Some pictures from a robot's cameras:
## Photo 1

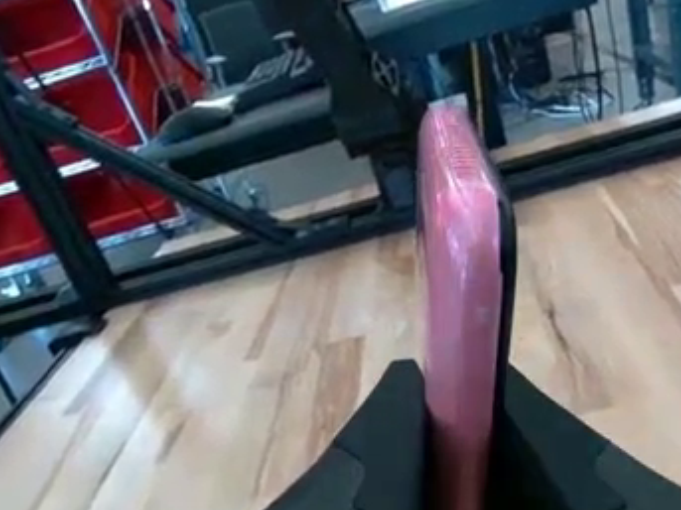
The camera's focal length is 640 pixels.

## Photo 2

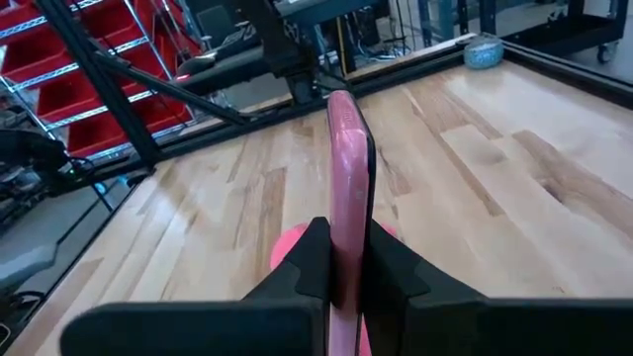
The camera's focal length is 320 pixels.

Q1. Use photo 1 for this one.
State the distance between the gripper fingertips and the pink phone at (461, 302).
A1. 4.3 cm

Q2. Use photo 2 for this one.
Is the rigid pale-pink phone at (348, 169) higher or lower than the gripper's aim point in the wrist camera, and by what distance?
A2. Up by 3.3 cm

